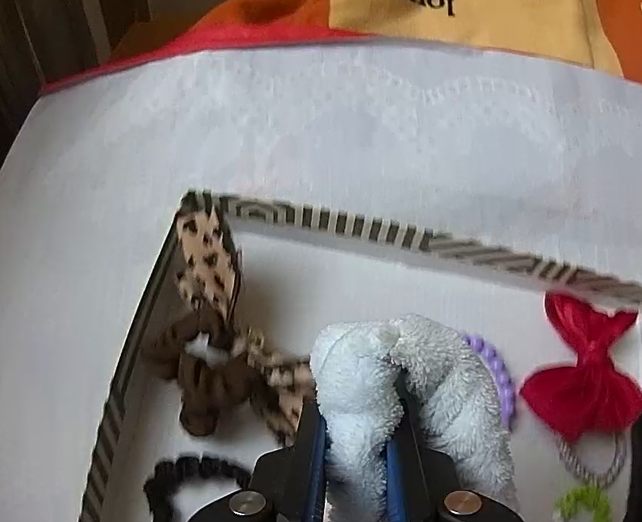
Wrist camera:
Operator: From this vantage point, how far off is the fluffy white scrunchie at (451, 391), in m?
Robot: The depth is 0.102 metres.
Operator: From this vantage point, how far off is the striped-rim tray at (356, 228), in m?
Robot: The depth is 0.273 metres.
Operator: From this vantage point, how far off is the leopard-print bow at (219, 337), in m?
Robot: The depth is 0.224 metres.
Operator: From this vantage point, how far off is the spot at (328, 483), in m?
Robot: The depth is 0.103 metres.
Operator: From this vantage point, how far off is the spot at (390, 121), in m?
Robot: The depth is 0.312 metres.
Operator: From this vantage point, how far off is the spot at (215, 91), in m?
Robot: The depth is 0.311 metres.
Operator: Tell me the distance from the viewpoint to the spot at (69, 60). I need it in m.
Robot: Roughly 0.518 metres from the viewpoint.
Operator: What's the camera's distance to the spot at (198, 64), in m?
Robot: I'd estimate 0.314 metres.
